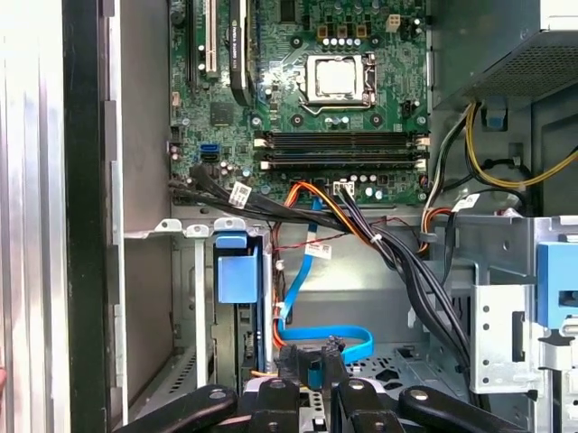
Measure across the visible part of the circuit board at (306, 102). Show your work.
Real size ≈ 24.0 cm
Edges: (171, 102), (426, 102)
Size in the image = 426 - 171 = 255 px
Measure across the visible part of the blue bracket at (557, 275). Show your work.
Real size ≈ 4.6 cm
Edges: (557, 242), (557, 328)
Size in the image = 328 - 242 = 86 px
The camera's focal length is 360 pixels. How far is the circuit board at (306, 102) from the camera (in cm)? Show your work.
Distance = focal length · real size / size in the image = 360 · 24.0 / 255 = 33.9 cm
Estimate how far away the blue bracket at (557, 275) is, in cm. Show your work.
Distance = focal length · real size / size in the image = 360 · 4.6 / 86 = 19.3 cm
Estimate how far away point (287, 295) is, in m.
0.298
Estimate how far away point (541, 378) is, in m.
0.198
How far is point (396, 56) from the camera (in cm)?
33.7
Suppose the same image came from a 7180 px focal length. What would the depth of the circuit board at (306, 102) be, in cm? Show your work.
Distance = focal length · real size / size in the image = 7180 · 24.0 / 255 = 675.8 cm
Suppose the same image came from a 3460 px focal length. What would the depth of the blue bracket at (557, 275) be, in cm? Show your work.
Distance = focal length · real size / size in the image = 3460 · 4.6 / 86 = 185.1 cm
